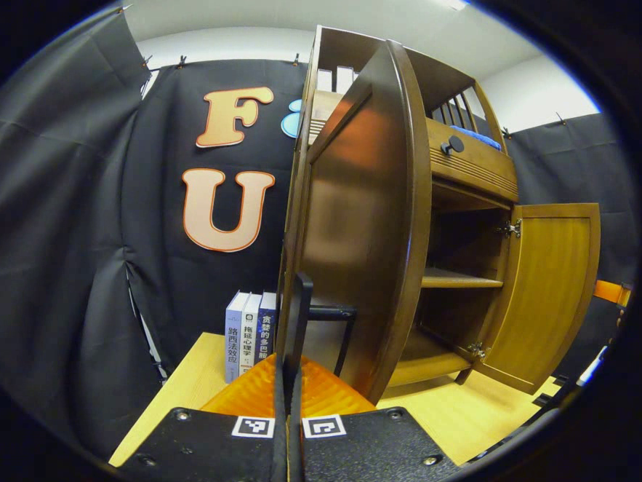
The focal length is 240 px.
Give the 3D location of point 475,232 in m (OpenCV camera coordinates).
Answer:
(0.489, -0.030, 0.616)

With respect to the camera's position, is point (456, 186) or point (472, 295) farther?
point (472, 295)

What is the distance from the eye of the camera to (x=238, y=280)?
2.554ft

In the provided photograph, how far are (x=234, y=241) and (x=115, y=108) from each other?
0.767 m

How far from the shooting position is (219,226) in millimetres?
739

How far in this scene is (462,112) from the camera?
637 millimetres

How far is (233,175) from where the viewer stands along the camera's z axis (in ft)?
2.364

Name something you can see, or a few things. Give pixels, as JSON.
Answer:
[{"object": "dark bar handle", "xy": [334, 334]}]

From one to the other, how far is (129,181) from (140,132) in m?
0.238

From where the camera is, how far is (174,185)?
69.4 cm

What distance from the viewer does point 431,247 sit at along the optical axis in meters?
0.794

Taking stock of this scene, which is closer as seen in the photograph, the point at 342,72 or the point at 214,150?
the point at 342,72

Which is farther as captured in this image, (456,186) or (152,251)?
(152,251)

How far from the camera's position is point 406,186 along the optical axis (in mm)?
97

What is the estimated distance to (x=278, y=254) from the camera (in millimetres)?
782

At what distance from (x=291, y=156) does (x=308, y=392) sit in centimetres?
79.6

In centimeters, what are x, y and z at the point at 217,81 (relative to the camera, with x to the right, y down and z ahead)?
(-40.0, -76.9, 68.1)

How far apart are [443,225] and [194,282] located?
952mm
